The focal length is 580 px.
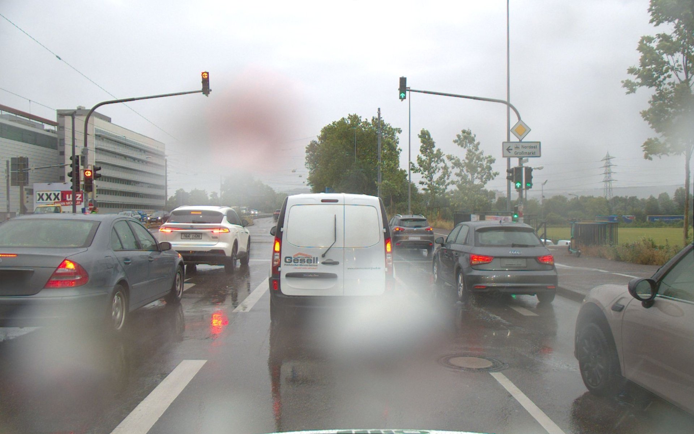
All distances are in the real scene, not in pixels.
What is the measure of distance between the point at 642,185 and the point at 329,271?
1821 centimetres

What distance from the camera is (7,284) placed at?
232 inches

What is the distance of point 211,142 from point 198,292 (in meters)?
3.46

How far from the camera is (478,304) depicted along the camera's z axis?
9.75m

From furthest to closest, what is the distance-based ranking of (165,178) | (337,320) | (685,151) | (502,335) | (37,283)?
1. (685,151)
2. (165,178)
3. (502,335)
4. (337,320)
5. (37,283)

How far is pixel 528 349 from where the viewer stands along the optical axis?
9.73 m

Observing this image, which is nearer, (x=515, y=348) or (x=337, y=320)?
(x=337, y=320)

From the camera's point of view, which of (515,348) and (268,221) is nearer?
(268,221)

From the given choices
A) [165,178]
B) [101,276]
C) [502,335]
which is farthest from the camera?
[165,178]

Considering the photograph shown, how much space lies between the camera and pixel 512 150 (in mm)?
23147

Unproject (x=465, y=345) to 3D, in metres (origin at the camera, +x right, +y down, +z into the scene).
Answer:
(1.88, 2.10, 9.72)

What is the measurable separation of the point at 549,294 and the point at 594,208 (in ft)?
45.6

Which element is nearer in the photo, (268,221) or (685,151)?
(268,221)

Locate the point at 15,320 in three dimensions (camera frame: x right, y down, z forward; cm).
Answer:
(-339, 103, 587)

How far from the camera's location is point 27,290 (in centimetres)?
595

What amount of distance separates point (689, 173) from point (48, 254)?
16.7 metres

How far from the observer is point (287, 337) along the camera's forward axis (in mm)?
7479

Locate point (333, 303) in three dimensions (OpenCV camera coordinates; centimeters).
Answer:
(-25, 112, 761)

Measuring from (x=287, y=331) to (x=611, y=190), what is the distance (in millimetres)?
18532

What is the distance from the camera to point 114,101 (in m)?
22.7

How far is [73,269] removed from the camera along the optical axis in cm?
667

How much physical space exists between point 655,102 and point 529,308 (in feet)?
35.3

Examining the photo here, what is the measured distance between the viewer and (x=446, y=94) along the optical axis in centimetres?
2324
